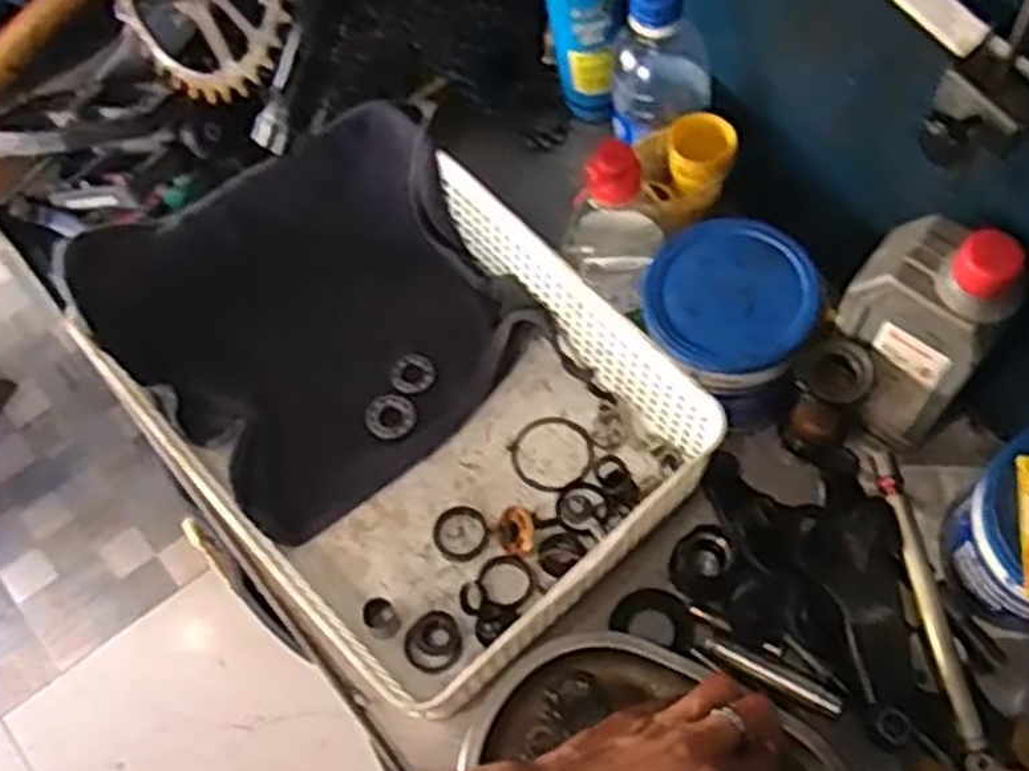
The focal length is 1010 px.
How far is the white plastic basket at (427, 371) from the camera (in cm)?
61.8
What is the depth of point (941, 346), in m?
0.550
